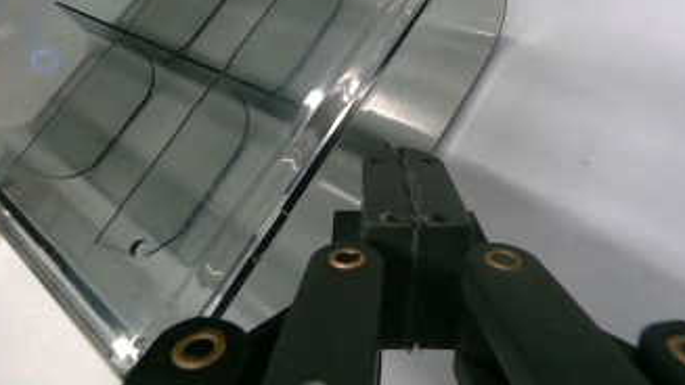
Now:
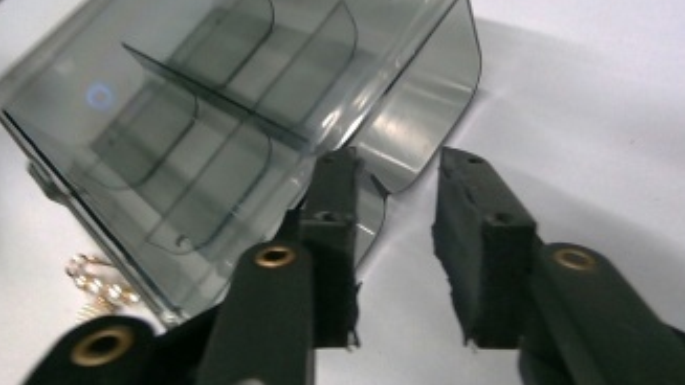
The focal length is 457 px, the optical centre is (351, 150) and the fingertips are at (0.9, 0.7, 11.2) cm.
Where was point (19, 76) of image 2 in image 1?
out of view
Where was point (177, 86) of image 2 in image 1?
[127, 51]
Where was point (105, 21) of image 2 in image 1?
out of view
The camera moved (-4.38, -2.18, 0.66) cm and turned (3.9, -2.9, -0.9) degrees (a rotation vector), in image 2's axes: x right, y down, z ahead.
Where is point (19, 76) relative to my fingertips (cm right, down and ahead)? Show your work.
Match in image 1: out of view, so can't triangulate
Depth: about 21.6 cm
Right of the camera = (x - centre x) * depth / focal length = (19 - 351) * 21.6 / 457 = -15.7 cm
Down from the camera = (y - centre y) * depth / focal length = (76 - 150) * 21.6 / 457 = -3.5 cm
Offset = (right, down, depth) - fingertips = (-15.7, -3.5, 21.6) - (0.9, 0.7, 11.2) = (-16.6, -4.2, 10.4) cm
Would closing now pinch that exact spot? no
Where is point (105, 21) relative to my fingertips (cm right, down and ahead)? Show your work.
Match in image 1: out of view, so can't triangulate
Depth: about 23.1 cm
Right of the camera = (x - centre x) * depth / focal length = (105 - 351) * 23.1 / 457 = -12.4 cm
Down from the camera = (y - centre y) * depth / focal length = (21 - 150) * 23.1 / 457 = -6.5 cm
Offset = (right, down, depth) - fingertips = (-12.4, -6.5, 23.1) - (0.9, 0.7, 11.2) = (-13.3, -7.2, 11.9) cm
Would closing now pinch that exact spot? no
